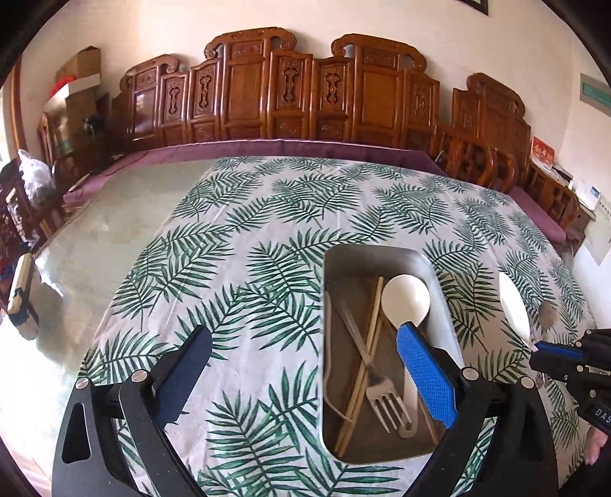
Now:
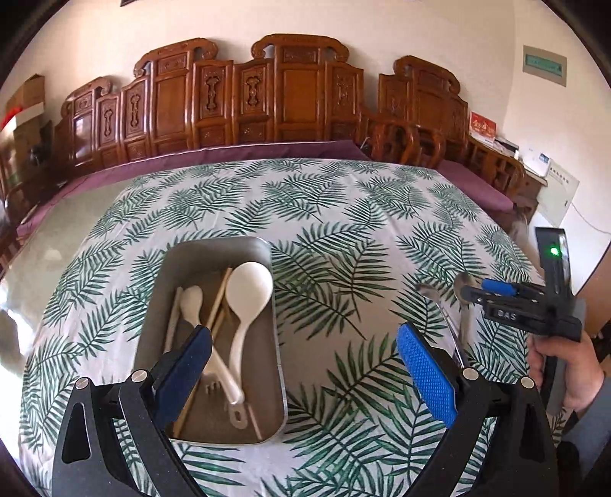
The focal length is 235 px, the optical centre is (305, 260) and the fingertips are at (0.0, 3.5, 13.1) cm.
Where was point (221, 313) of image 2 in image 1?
[379, 322]
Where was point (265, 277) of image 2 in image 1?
[423, 292]
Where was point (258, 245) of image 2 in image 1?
[415, 259]
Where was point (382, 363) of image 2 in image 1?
[499, 374]
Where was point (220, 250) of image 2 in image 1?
[376, 258]
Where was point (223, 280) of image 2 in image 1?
[378, 289]
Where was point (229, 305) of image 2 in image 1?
[386, 315]
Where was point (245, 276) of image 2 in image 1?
[402, 288]
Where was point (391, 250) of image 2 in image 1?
[495, 274]
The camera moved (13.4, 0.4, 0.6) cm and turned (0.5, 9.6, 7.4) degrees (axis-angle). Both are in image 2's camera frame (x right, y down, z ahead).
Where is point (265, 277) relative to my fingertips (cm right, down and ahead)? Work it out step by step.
Match in image 1: (423, 292)
Lens distortion: too large to triangulate
Estimated depth ≈ 24.6 cm
Right of the camera = (x - centre x) × depth / focal length = (265 - 305) × 24.6 / 235 = -4.2 cm
Down from the camera = (y - centre y) × depth / focal length = (277 - 260) × 24.6 / 235 = 1.8 cm
From the fingertips = (right, down, depth) - fingertips = (-4.2, 1.8, 24.6) - (0.0, 3.5, 13.1) = (-4.2, -1.7, 11.5) cm
Between the fingers? no
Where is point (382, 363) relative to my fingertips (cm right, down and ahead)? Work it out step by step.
Match in image 1: (499, 374)
Lens distortion: too large to triangulate
Estimated depth ≈ 21.1 cm
Right of the camera ≈ 7.8 cm
Down from the camera ≈ 10.4 cm
From the fingertips = (right, down, depth) - fingertips = (7.8, 10.4, 21.1) - (0.0, 3.5, 13.1) = (7.8, 6.9, 8.0) cm
Between the fingers? no
